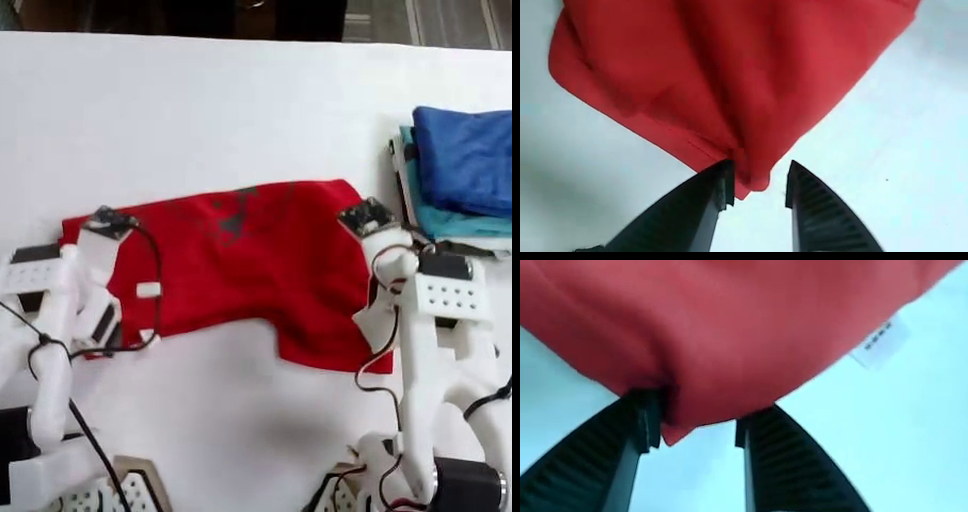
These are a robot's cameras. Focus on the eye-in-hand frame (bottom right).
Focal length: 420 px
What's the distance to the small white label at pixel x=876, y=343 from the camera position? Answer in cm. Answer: 13.0 centimetres from the camera.
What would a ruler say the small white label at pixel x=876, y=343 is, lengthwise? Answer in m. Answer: around 0.017 metres
